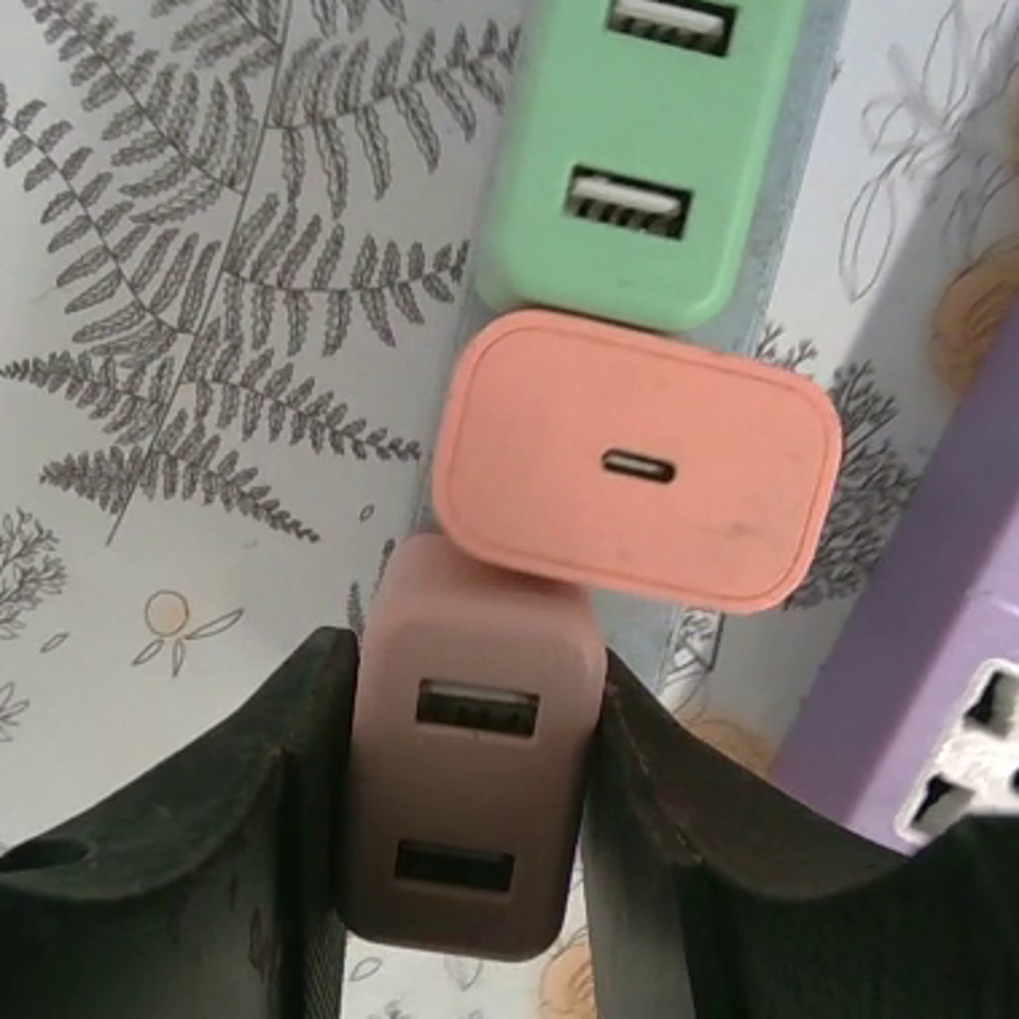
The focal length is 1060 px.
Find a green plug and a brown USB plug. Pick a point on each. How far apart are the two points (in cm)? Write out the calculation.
Green plug: pixel (638, 108), depth ≈ 10.4 cm
Brown USB plug: pixel (461, 781), depth ≈ 11.2 cm
Difference in the image plane ≈ 7.1 cm
Depth difference = 11.2 − 10.4 = 0.8 cm
Distance = √(difference in the image plane² + depth difference²) = √(7.1² + 0.8²) = 7.1 cm
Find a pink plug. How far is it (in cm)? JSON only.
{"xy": [630, 463], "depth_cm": 11.1}
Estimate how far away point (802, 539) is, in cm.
11.1
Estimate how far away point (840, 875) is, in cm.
6.7
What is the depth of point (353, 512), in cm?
19.0
